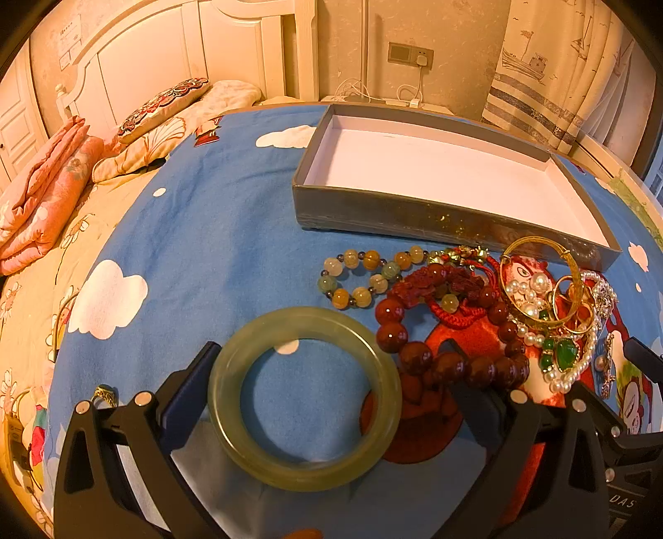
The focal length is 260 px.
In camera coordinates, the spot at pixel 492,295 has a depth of 12 centimetres.
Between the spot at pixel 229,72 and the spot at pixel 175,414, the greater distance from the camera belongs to the spot at pixel 229,72.
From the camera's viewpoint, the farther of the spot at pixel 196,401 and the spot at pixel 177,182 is the spot at pixel 177,182.
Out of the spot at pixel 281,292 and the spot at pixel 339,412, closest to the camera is the spot at pixel 339,412.
